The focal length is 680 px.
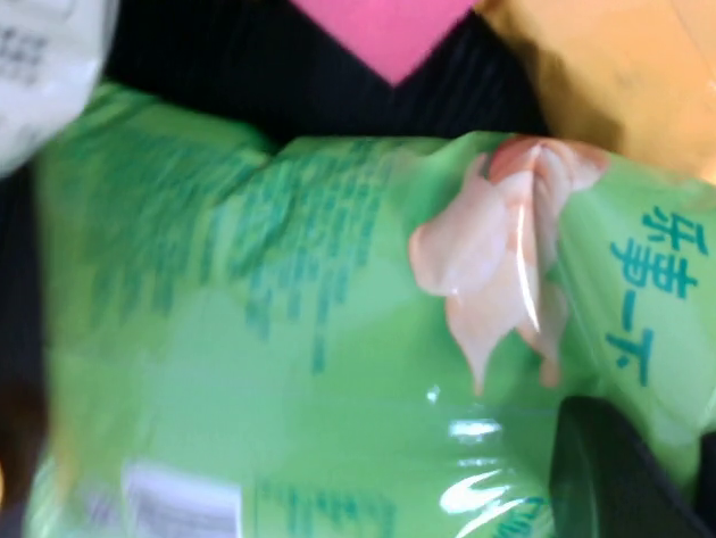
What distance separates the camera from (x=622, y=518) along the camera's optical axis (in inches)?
3.05

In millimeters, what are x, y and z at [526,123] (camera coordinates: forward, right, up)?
(183, 45, 38)

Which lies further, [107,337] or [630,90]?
[630,90]

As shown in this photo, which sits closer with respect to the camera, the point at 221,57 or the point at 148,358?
the point at 148,358

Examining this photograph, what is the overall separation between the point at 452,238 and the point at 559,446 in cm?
3.8

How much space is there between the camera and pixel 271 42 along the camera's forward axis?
185 mm

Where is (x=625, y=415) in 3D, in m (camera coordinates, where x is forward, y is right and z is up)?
(0.103, 0.040, -0.022)

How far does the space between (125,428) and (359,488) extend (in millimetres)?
48

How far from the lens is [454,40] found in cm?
17.8

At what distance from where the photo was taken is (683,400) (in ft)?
0.31

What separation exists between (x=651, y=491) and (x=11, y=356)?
207 millimetres

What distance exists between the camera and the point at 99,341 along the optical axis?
0.14 meters

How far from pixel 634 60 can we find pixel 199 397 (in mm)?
121

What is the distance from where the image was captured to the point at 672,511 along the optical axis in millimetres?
79

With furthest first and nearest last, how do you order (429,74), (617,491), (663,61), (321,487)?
(429,74), (663,61), (321,487), (617,491)

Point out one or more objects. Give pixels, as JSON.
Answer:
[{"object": "green snack bag", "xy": [335, 372]}]

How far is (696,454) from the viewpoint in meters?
0.09

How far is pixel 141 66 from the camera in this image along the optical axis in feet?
0.63
